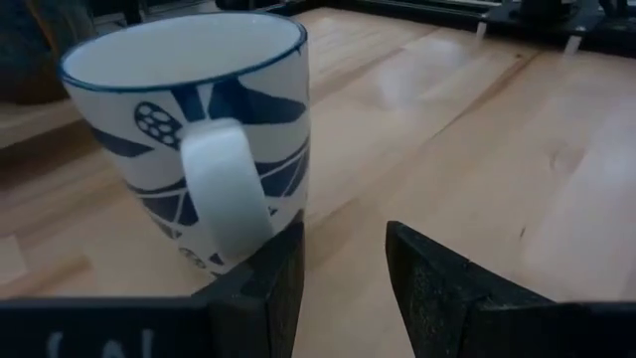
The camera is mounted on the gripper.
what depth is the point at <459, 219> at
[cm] Roughly 19.0 centimeters.
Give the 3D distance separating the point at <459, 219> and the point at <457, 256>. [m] Just about 0.122 meters.
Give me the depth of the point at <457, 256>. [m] Somewhere near 0.078 meters.
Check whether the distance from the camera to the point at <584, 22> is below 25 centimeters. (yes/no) no
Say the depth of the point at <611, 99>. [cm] 29.2 centimeters.
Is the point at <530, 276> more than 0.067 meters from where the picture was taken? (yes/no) yes
